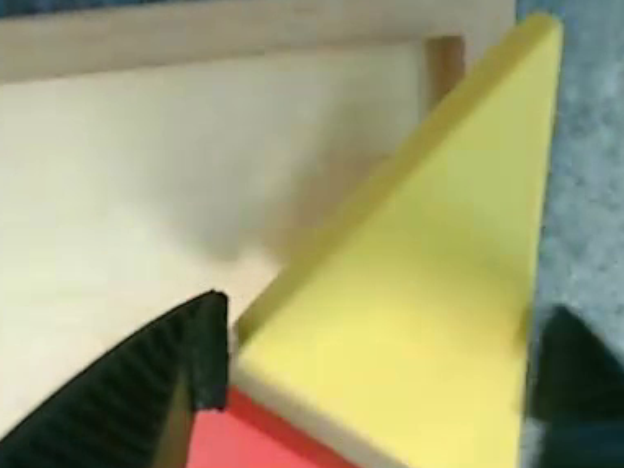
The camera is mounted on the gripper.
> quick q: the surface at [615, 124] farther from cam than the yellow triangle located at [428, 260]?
yep
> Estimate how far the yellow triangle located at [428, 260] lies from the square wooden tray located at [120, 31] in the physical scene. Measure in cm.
approx. 5.8 cm
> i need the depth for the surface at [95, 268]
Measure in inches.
approx. 5.0 in
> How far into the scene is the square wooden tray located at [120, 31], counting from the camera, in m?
approx. 0.110 m
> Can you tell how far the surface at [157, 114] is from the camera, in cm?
approx. 12.1 cm
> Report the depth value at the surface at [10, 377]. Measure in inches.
approx. 5.2 in
